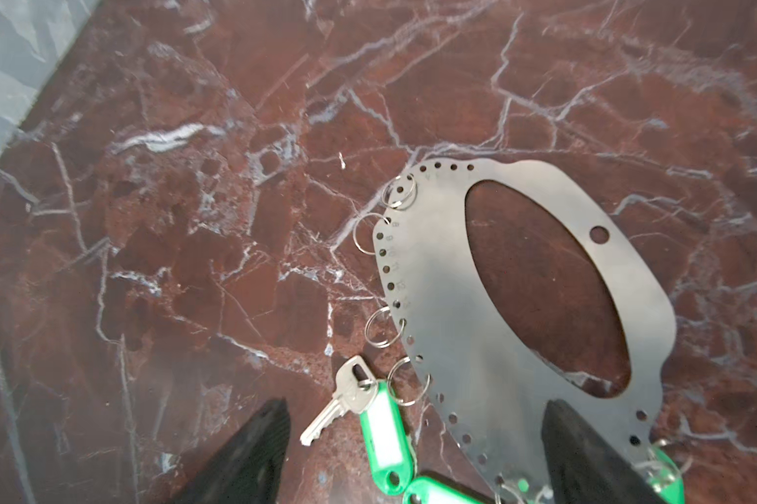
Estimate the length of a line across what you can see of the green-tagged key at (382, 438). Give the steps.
True size ≈ 2.2 cm
Edge pixels: (365, 442), (406, 433)
Apparent size = √((406 − 365)² + (442 − 433)²) = 42 px
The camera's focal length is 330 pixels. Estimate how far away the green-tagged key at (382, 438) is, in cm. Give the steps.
Distance from the camera = focal length × true size ÷ apparent size = 330 × 2.2 ÷ 42 = 17.3 cm
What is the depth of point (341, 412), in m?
0.177
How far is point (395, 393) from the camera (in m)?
0.176
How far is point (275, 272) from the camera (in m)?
0.215
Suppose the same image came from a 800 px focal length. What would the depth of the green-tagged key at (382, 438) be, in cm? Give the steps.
Distance from the camera = focal length × true size ÷ apparent size = 800 × 2.2 ÷ 42 = 41.9 cm
